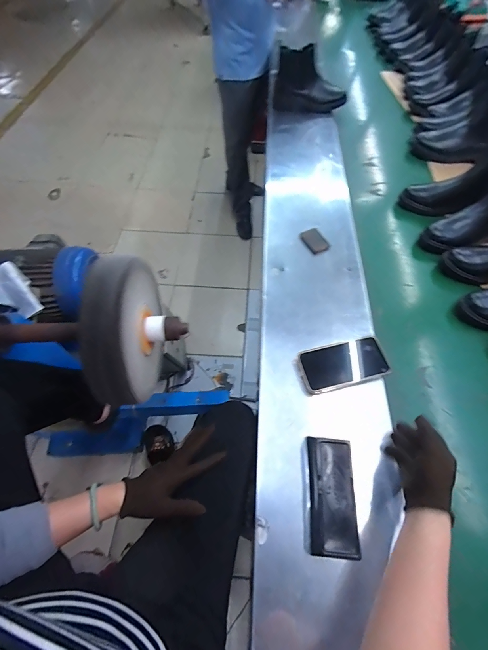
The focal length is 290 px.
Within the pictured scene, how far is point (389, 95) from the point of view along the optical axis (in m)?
1.27

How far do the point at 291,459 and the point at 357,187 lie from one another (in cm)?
95.6

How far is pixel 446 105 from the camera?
3.468 feet

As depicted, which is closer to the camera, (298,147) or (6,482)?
(6,482)

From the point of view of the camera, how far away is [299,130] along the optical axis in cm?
115.0

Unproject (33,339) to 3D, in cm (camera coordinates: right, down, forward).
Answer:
(-37.1, 2.5, 51.8)

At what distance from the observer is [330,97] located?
3.440 feet

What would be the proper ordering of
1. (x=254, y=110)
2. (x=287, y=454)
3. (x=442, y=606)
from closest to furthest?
(x=442, y=606) < (x=287, y=454) < (x=254, y=110)

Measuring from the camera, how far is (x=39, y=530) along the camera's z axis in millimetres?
368

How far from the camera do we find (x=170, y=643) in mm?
387

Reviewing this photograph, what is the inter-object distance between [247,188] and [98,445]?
1563 mm

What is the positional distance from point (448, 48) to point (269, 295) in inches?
59.35

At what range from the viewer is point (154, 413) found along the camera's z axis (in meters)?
0.89

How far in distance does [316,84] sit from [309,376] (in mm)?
1047

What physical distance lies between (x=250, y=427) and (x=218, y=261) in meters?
1.36

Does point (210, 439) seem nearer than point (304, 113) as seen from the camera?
Yes

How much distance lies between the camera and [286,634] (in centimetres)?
38.3

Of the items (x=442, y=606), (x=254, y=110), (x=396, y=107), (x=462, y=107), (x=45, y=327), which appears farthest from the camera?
(x=254, y=110)

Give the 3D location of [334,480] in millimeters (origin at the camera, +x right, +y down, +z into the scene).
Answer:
(134, 229, 432)

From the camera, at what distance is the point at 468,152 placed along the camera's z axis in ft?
3.13

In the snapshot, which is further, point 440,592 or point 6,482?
point 6,482

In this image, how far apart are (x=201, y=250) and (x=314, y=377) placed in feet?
4.51

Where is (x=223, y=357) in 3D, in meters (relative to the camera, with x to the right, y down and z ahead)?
(-0.096, 0.154, 1.381)
